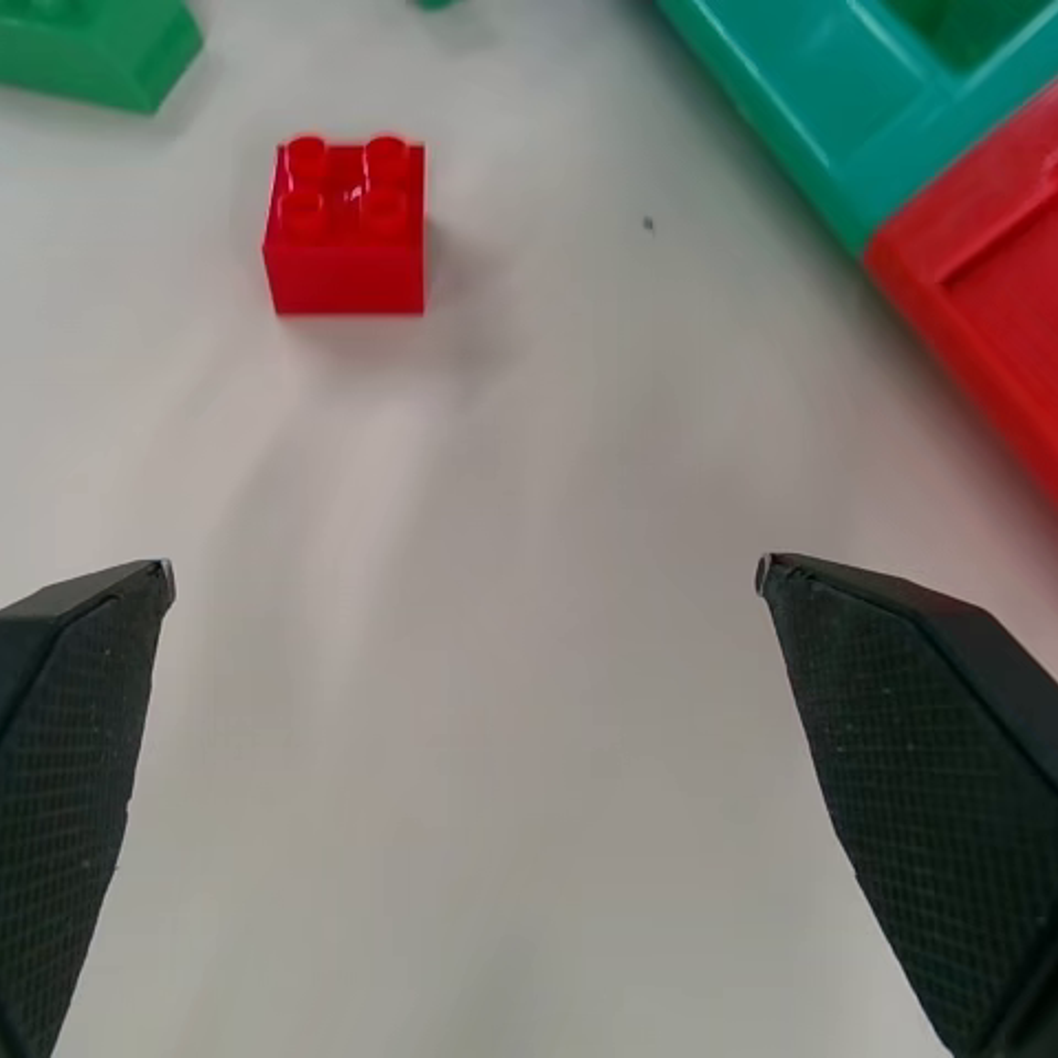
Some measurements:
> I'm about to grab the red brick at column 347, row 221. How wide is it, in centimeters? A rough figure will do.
3 centimeters.
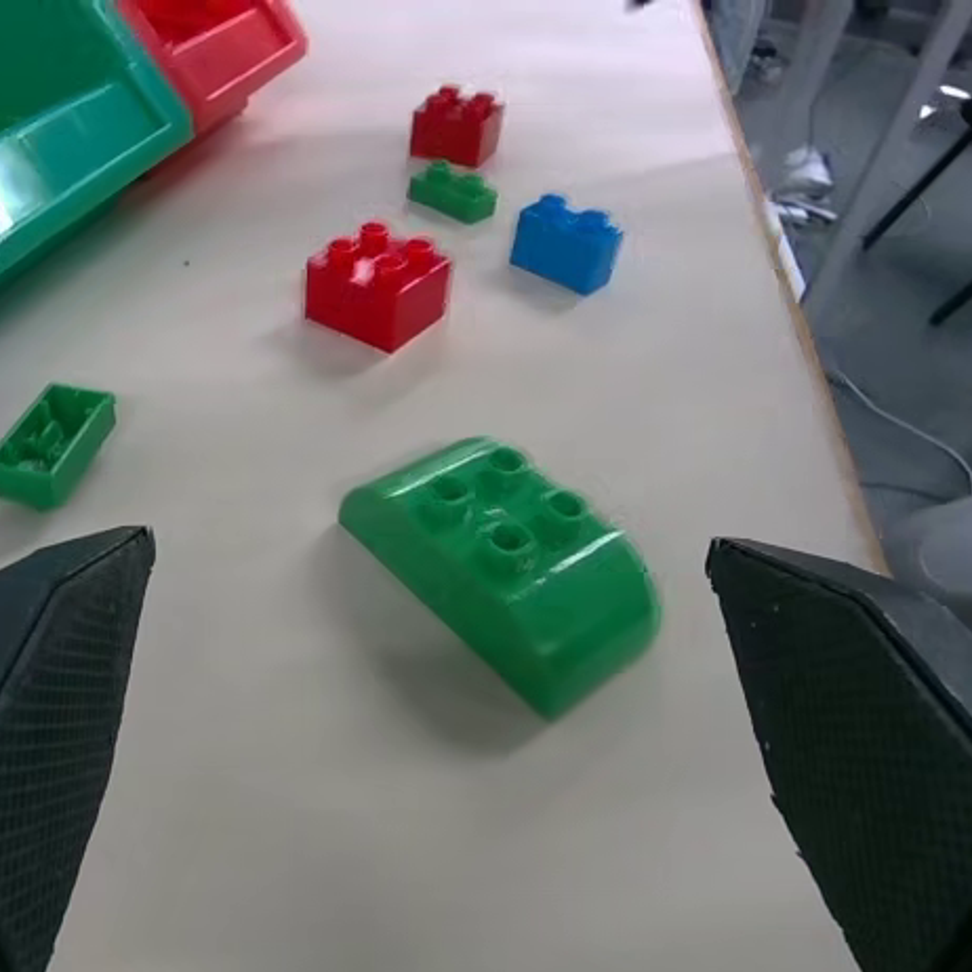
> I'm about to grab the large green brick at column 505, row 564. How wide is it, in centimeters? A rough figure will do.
4 centimeters.
